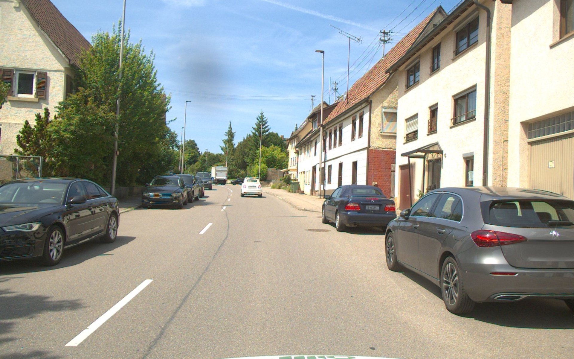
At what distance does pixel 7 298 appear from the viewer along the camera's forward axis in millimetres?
5949

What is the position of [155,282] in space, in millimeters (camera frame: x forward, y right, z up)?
(7026, -1976, -1464)

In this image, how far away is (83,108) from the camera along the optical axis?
2037cm

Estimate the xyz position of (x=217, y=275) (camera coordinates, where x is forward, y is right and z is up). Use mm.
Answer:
(7637, -1172, -1483)

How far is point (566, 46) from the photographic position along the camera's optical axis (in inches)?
428

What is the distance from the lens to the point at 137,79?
23150 mm

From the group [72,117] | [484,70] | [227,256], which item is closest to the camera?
[227,256]

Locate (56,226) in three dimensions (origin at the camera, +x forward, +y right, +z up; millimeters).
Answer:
(8345, -4061, -828)

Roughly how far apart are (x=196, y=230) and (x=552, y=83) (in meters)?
9.85

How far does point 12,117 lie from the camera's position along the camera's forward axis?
836 inches

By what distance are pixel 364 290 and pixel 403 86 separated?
59.0 ft

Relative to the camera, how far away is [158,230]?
13692 millimetres

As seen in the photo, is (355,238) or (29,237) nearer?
(29,237)

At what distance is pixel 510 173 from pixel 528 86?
2254mm

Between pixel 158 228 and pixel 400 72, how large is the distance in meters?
14.9

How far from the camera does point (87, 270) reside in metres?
7.88

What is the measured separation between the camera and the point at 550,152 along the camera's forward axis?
1177 cm

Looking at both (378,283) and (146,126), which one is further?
(146,126)

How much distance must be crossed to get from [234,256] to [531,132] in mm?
8489

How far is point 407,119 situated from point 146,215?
12458 mm

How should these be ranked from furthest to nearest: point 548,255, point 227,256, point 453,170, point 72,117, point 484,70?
1. point 72,117
2. point 453,170
3. point 484,70
4. point 227,256
5. point 548,255

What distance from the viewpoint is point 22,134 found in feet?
67.0

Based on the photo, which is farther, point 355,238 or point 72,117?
point 72,117
